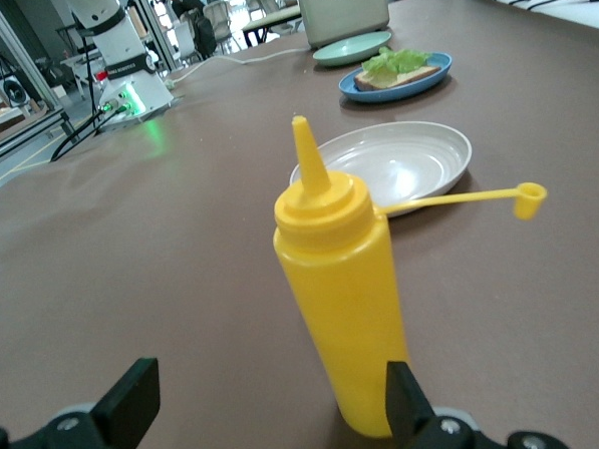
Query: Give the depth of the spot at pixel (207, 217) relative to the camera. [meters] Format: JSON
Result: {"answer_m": 0.489}
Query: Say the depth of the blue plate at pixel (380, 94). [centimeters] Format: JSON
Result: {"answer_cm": 62.6}
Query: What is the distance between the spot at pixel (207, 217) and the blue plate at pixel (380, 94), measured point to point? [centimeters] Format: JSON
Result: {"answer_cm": 34.7}
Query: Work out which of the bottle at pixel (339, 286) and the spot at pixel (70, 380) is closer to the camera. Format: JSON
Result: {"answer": "bottle at pixel (339, 286)"}
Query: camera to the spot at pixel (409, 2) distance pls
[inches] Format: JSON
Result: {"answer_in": 57.3}
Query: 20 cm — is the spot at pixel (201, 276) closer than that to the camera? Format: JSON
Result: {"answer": false}
